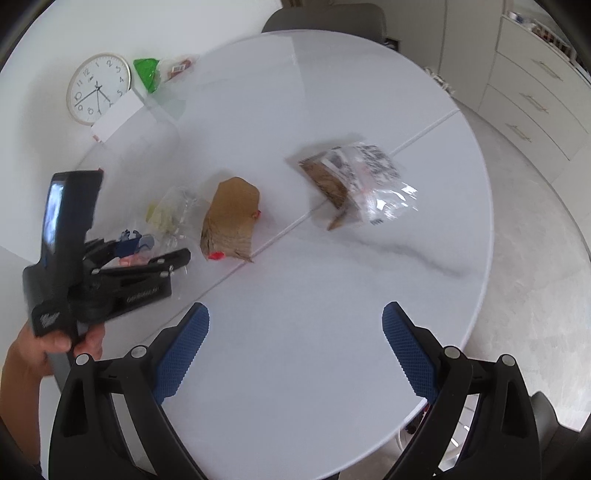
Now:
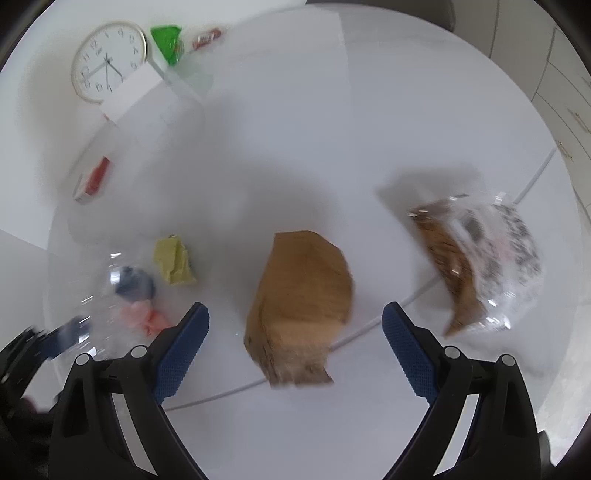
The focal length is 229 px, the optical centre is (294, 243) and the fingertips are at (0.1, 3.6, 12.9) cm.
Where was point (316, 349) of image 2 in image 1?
[240, 237]
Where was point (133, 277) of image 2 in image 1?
[129, 238]
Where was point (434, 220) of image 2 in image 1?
[313, 163]
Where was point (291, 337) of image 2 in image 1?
[224, 227]
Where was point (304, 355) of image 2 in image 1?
[233, 241]
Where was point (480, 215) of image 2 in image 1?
[341, 152]
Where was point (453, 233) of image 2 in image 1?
[325, 166]
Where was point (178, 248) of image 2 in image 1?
[163, 211]
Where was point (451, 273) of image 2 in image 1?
[332, 194]
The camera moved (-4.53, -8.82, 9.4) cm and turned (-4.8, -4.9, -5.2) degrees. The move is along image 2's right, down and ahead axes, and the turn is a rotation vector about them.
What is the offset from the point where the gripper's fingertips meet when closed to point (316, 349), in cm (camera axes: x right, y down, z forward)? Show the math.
Match in image 1: (240, 237)
Lens distortion: too large to triangulate
Depth ≈ 11.5 cm
Right of the camera ≈ 1.2 cm
Down from the camera ≈ 5.8 cm
From the fingertips = (right, down, depth) − fingertips = (1.2, 5.8, 11.5) − (0.1, 3.6, 12.9) = (1.1, 2.2, -1.4) cm
Between the fingers? maybe
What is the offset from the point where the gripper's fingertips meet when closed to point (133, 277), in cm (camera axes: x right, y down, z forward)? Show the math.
Match in image 1: (129, 238)
Lens distortion: too large to triangulate
Depth ≈ 19.2 cm
Right of the camera ≈ -16.8 cm
Down from the camera ≈ 3.6 cm
From the fingertips = (right, down, depth) − fingertips = (-16.8, 3.6, 19.2) − (0.1, 3.6, 12.9) = (-16.9, 0.0, 6.3) cm
Between the fingers? no
